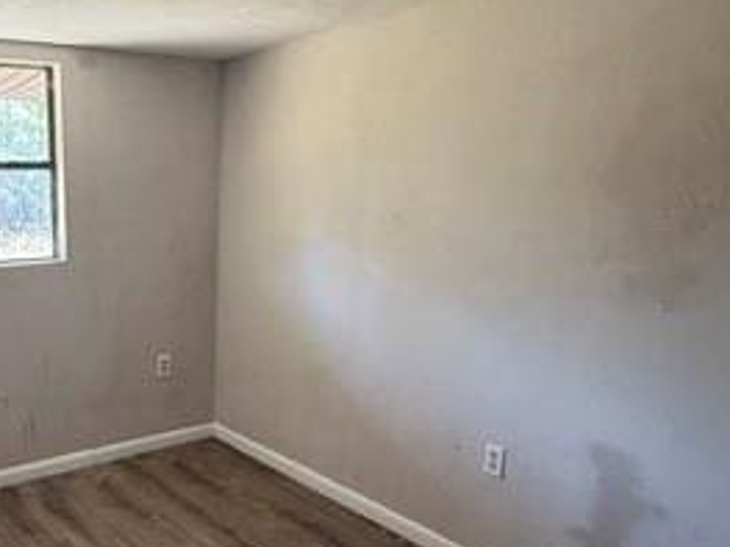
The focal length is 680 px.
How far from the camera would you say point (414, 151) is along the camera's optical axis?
9.50 ft

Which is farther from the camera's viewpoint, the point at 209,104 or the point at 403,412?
the point at 209,104

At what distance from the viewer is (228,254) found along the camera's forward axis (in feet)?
12.2

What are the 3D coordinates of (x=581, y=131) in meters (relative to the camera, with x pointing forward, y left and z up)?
(2.46, -0.60, 0.42)

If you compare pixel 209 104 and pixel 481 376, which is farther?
pixel 209 104

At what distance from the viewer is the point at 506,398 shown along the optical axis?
268 centimetres

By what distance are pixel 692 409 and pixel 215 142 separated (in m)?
2.50

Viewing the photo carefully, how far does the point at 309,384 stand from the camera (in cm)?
336

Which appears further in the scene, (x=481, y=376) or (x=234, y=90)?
(x=234, y=90)

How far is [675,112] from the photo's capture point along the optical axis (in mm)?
2286

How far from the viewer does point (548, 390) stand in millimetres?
2575

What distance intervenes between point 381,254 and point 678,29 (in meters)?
1.22

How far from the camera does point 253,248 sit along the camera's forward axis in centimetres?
360

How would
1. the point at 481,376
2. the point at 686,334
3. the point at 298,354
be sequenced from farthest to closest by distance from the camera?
the point at 298,354
the point at 481,376
the point at 686,334

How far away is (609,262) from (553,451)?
25.9 inches

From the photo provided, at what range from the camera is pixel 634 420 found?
7.85 ft

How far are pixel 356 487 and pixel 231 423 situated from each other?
96cm

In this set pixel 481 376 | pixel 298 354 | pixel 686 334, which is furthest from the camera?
pixel 298 354

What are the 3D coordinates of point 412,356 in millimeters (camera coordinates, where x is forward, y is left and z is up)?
(2955, -144, -355)

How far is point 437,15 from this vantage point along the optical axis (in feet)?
9.15

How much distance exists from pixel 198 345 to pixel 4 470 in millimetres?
1285

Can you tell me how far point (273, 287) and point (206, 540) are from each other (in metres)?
1.32

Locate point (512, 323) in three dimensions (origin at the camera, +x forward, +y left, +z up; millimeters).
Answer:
(2659, -459, -194)
